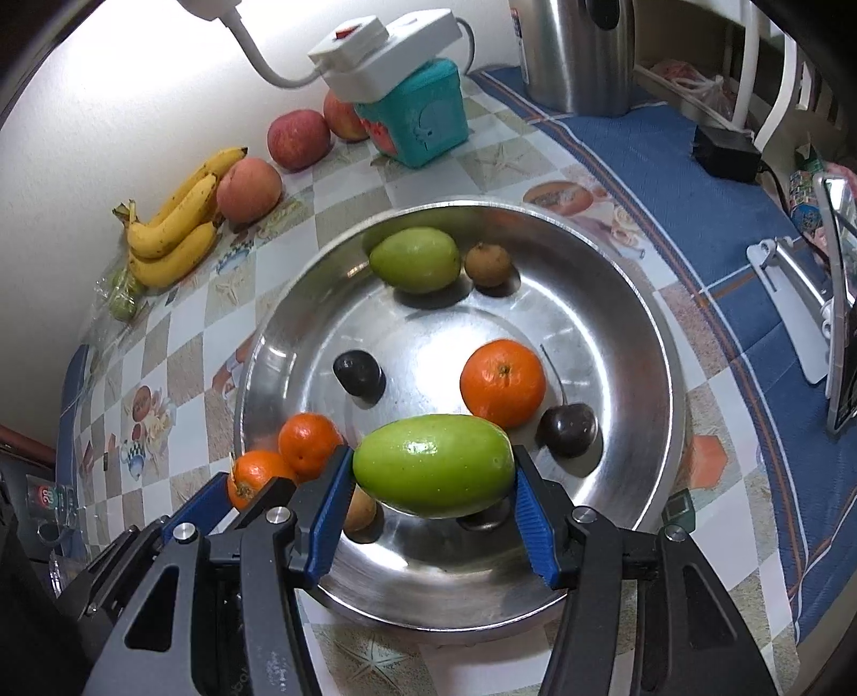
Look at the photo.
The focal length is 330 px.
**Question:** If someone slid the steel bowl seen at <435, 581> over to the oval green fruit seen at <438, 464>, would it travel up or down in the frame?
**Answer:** Up

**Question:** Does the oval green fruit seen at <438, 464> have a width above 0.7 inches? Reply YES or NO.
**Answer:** YES

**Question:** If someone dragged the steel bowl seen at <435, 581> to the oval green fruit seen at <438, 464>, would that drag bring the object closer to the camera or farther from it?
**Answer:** Closer

